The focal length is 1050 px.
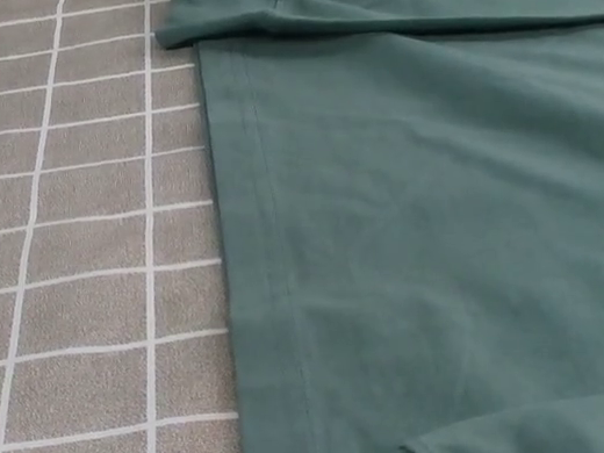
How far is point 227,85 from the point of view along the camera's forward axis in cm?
48.4

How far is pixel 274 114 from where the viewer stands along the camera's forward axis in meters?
0.46

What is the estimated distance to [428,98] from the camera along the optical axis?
45.4cm

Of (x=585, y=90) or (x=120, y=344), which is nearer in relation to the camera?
(x=120, y=344)

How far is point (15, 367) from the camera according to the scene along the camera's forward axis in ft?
1.12

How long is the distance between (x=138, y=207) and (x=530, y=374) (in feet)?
0.56

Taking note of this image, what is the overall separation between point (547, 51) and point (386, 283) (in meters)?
0.16

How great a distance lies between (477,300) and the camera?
34.7 cm

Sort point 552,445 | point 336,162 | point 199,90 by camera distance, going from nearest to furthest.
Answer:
point 552,445, point 336,162, point 199,90

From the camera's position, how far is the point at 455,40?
1.624ft

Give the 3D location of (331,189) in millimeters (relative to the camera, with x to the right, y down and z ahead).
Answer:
(11, -14, 406)

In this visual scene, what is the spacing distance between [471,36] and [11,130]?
8.45 inches

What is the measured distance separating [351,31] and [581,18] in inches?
4.02

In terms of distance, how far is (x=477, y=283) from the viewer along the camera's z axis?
353 mm

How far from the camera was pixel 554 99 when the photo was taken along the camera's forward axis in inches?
16.97

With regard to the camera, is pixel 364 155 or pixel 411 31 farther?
pixel 411 31

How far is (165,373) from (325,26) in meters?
0.23

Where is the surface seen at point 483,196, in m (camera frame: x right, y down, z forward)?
(0.066, -0.011, 0.393)

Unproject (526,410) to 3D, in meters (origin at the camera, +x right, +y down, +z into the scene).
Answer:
(0.064, 0.053, 0.304)

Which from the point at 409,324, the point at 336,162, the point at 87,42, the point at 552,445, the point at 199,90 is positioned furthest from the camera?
the point at 87,42

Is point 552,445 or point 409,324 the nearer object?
point 552,445

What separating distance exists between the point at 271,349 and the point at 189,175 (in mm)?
116

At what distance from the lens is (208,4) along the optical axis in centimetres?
54.6
